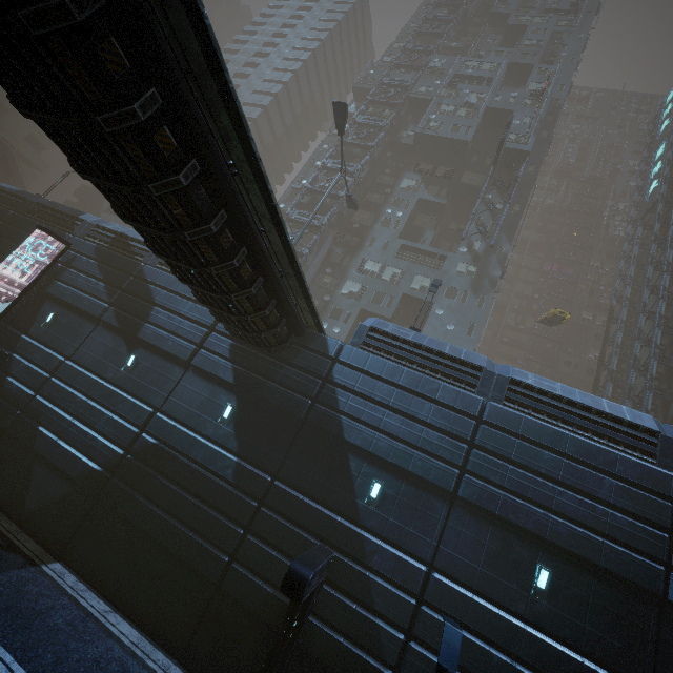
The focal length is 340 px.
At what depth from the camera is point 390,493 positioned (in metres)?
11.8

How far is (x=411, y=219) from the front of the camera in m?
37.3

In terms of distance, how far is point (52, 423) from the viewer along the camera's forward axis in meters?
14.6

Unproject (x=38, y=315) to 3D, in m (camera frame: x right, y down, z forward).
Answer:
(-15.75, -1.08, 17.78)

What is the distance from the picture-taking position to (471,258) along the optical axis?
32281mm

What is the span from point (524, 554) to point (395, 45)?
6489cm

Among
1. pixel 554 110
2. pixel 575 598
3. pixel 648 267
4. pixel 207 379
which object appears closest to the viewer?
pixel 575 598

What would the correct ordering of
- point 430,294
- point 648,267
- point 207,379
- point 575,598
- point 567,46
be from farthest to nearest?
point 567,46, point 648,267, point 430,294, point 207,379, point 575,598

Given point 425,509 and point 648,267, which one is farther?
point 648,267

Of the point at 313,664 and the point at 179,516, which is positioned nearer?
the point at 313,664

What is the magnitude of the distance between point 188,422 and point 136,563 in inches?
198

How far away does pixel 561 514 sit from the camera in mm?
10727

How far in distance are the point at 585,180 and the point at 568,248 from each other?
1633cm

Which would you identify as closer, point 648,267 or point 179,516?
point 179,516

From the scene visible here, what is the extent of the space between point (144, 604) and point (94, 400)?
8.45m

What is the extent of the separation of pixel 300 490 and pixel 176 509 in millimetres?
4598

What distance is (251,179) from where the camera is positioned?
26.5 feet

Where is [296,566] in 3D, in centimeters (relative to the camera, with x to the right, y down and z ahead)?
(-97, 549, 804)

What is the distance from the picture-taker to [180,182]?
22.4 ft

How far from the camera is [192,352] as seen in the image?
1525 cm

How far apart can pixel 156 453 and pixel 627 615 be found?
16.3 metres

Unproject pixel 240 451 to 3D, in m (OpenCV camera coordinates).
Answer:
(-3.77, 4.51, 13.18)

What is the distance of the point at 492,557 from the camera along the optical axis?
1062 centimetres
